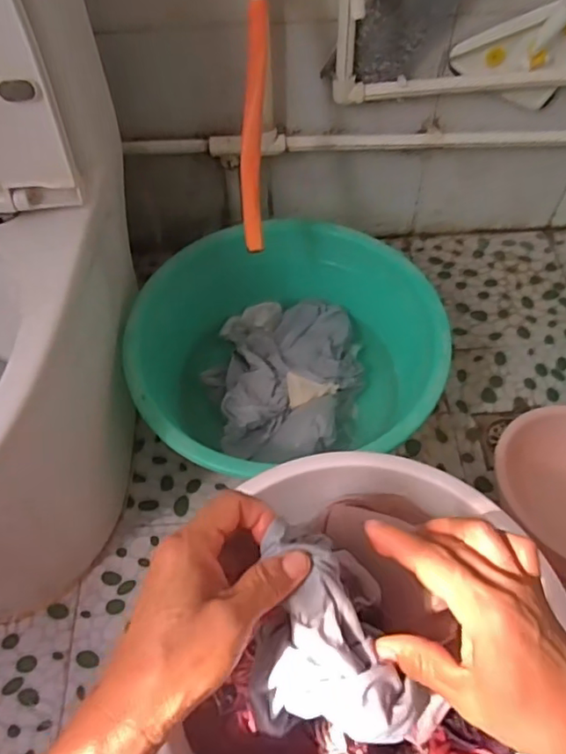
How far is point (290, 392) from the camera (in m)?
0.94
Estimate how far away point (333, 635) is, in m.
0.30
